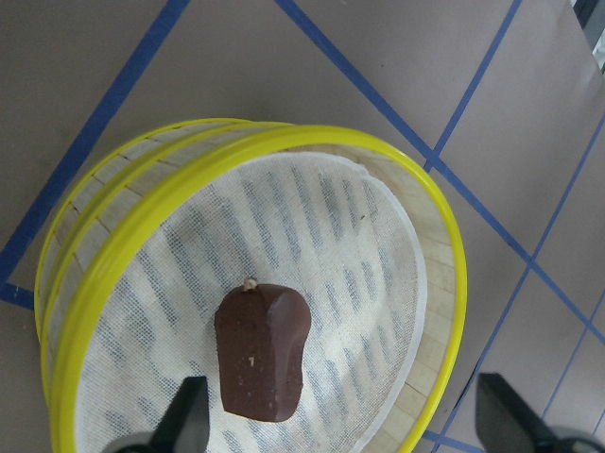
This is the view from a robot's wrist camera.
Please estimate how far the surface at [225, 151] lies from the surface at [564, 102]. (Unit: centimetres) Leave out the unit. 46.9
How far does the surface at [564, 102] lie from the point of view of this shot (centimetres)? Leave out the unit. 49.1
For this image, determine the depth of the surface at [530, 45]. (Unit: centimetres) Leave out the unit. 43.6
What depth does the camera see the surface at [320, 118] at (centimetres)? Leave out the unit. 32.4
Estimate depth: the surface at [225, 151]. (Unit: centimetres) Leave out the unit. 16.8
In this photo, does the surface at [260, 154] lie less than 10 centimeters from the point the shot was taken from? no
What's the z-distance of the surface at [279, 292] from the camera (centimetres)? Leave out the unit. 20.5
